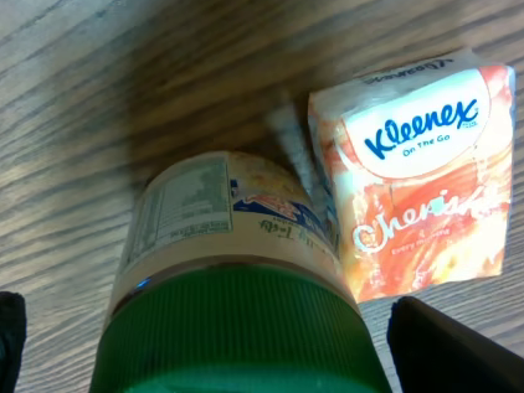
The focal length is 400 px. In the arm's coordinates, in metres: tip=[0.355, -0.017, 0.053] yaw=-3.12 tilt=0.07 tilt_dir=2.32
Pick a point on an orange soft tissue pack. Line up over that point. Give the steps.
Orange soft tissue pack: at (414, 124)
Going straight down, the gripper lands at: (203, 188)
Gap right in the image ≈ 0.059 m
Gap up in the image ≈ 0.034 m
Image right, in the arm's axes = (cos(yaw), sin(yaw)) = (cos(-3.12), sin(-3.12)) = (-1.000, -0.022)
Image up, in the arm's axes = (-sin(yaw), cos(yaw)) = (0.022, -1.000)
Move = gap right × image right + gap up × image up = 0.059 × (-1.000, -0.022) + 0.034 × (0.022, -1.000) = (-0.058, -0.035) m
New position = tip + move = (0.355, -0.017) + (-0.058, -0.035) = (0.297, -0.052) m
Distance to move = √((-0.058)² + (-0.035)²) = 0.068 m
Lined up before the move (within 0.02 m)? 0.068 ≥ 0.02, so no
